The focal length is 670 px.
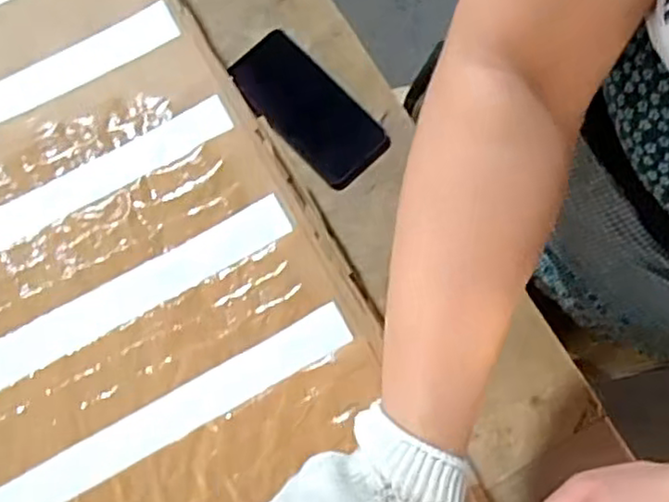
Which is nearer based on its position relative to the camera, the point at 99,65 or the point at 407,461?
the point at 407,461

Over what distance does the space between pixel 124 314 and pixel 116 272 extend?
2.9cm

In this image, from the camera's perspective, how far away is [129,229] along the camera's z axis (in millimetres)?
451

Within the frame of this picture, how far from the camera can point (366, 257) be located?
0.633 meters

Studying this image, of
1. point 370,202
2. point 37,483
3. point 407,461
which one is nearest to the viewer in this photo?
point 407,461

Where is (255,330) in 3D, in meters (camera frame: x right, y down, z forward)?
(-0.052, 0.052, 0.437)

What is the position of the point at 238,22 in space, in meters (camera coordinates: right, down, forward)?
(-0.099, -0.235, 0.685)

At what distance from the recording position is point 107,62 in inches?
18.92

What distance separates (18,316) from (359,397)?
229mm

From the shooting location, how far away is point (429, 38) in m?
1.419

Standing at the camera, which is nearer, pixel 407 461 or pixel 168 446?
pixel 407 461

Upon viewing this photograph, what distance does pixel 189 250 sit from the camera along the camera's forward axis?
0.448 meters

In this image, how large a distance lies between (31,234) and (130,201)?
71 millimetres

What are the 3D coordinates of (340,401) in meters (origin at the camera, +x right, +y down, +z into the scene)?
(0.004, 0.096, 0.424)

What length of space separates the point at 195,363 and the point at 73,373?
0.078 metres

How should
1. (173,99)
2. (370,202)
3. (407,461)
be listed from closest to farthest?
(407,461) < (173,99) < (370,202)

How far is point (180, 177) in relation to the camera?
46.0 centimetres

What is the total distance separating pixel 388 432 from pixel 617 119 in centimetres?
20.0

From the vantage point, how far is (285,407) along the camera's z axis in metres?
0.425

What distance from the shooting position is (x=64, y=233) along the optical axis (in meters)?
0.452

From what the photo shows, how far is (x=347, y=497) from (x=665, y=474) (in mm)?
184

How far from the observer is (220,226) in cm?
45.1
